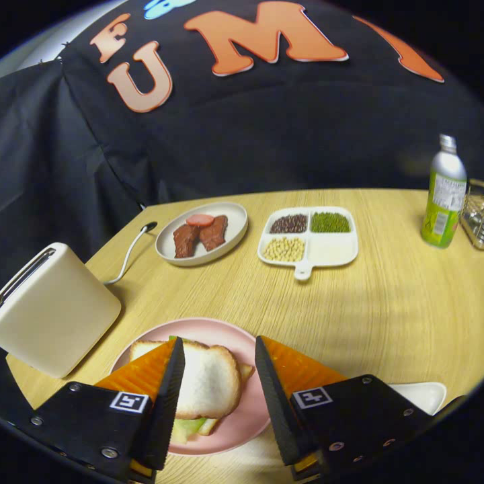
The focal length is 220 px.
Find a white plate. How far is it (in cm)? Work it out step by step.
Pixel: (227, 209)
Edges: (157, 252), (247, 216)
Apparent size = sqrt((247 - 157)^2 + (252 - 216)^2) = 97 px
Physical size: about 20.7 cm
Depth = focal length * physical size / apparent size = 220 * 20.7 / 97 = 46.9 cm
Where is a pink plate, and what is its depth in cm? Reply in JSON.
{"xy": [191, 330], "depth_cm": 25.2}
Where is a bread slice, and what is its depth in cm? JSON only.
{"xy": [209, 395], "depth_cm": 15.3}
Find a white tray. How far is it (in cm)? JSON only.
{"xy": [329, 246], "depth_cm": 30.0}
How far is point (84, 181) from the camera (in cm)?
87.7
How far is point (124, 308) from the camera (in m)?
0.355
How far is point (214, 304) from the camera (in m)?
0.305
